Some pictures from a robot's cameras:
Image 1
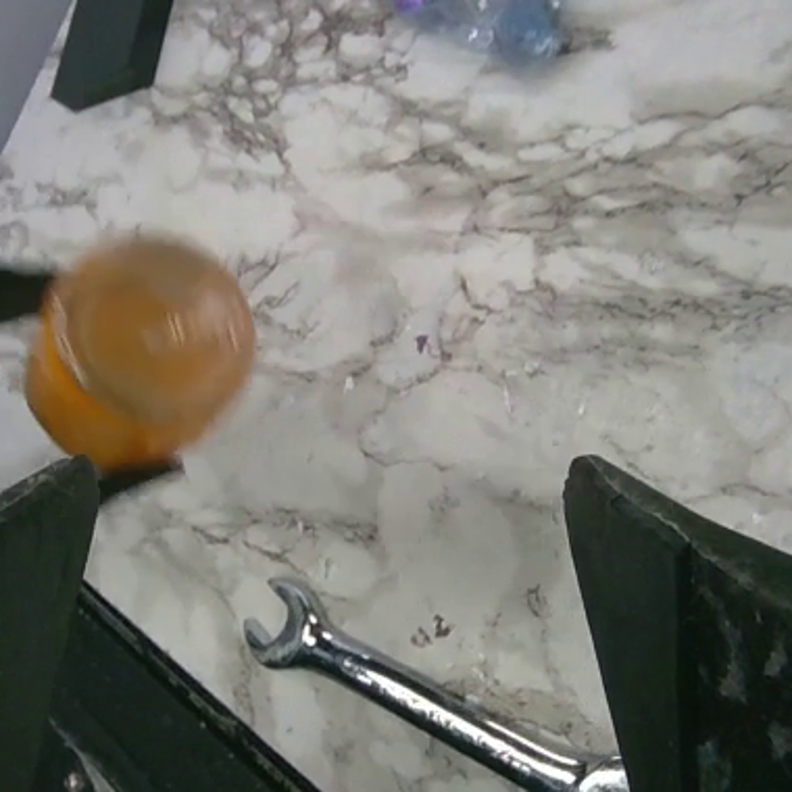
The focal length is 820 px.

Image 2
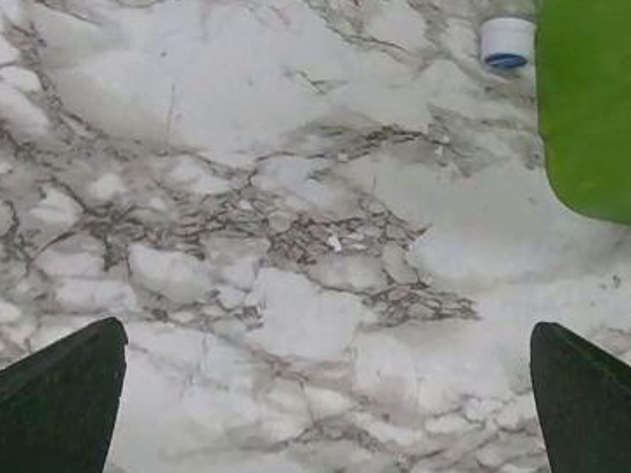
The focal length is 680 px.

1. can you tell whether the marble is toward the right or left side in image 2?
left
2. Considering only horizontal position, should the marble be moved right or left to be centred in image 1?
left
